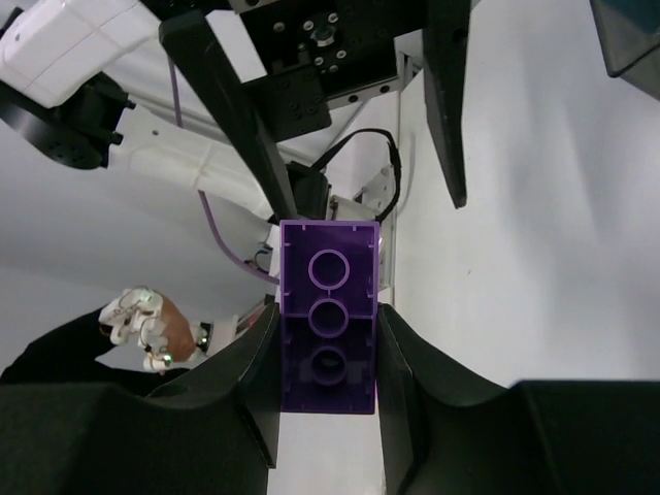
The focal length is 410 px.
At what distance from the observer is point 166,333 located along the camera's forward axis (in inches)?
42.40

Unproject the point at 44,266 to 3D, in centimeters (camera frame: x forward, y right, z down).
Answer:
(171.8, -125.3, 6.0)

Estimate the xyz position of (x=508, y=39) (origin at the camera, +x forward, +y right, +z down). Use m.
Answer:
(0.444, 0.189, -0.235)

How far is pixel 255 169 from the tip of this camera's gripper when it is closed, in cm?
9.7

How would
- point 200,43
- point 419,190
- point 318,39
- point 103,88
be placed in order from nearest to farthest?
point 200,43
point 318,39
point 103,88
point 419,190

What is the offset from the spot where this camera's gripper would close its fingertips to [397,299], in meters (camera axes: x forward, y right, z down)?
(0.359, 0.078, 0.037)

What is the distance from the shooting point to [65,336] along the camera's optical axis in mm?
1174

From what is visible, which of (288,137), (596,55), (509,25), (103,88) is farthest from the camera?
(509,25)

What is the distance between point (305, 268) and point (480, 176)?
346 millimetres

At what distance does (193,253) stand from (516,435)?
1677mm

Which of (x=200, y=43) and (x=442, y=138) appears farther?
(x=442, y=138)

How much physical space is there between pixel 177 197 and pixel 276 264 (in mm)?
471

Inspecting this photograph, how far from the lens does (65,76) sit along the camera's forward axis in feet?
1.119

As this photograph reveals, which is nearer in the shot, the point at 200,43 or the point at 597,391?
the point at 597,391

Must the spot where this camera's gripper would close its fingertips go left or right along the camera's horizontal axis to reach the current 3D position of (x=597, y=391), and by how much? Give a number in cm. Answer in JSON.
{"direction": "right", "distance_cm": 2.4}

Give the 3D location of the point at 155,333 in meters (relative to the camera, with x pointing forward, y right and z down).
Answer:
(1.058, -0.478, 0.212)

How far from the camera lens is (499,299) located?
0.356 m

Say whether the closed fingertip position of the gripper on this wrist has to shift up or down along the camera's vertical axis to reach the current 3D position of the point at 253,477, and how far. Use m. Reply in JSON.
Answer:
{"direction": "down", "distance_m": 0.025}

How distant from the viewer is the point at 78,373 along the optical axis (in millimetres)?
1143

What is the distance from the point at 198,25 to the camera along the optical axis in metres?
0.170

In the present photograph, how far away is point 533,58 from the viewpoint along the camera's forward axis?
1.314 feet

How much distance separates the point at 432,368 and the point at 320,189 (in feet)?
1.490

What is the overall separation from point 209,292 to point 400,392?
6.289 ft

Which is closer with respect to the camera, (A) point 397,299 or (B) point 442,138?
(B) point 442,138

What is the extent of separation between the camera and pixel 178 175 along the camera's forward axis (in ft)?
1.531

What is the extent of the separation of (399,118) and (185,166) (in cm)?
34.9

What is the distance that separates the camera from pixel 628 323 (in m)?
0.254
